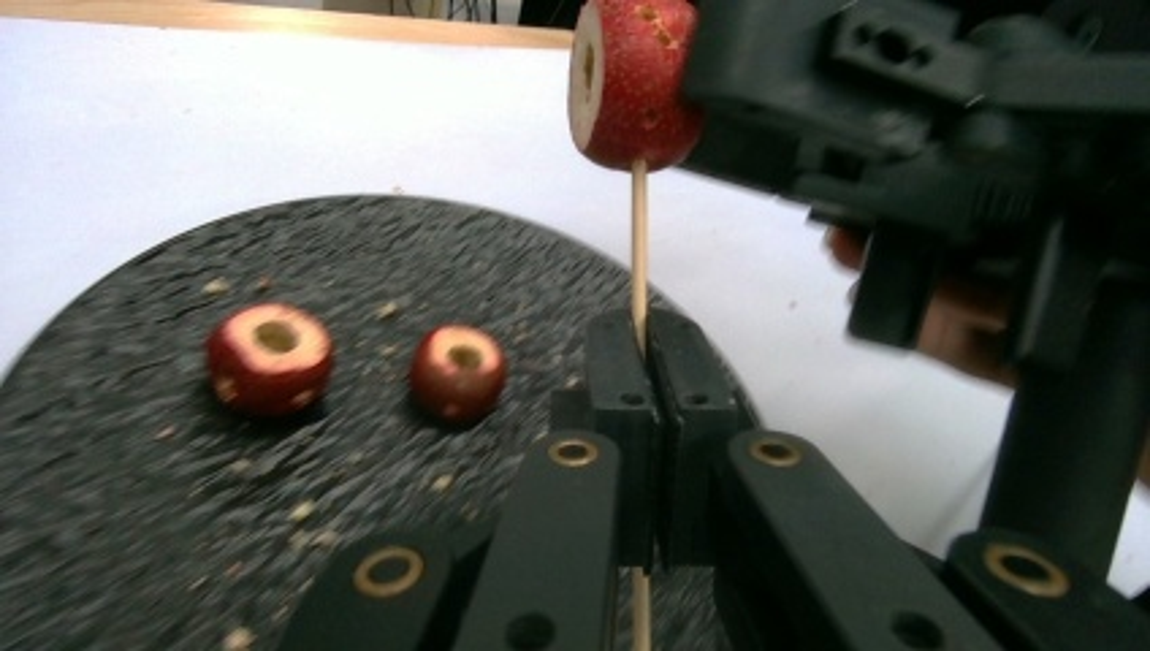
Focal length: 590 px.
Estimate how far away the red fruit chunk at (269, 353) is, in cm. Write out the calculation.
Physical size: about 2.9 cm
Edge pixels: (269, 305), (269, 413)
Size in the image = 413 - 305 = 108 px
Distance from the camera = focal length * physical size / size in the image = 590 * 2.9 / 108 = 15.8 cm
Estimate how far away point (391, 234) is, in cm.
22.1
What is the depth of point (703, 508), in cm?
7.8
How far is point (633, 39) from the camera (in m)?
0.087
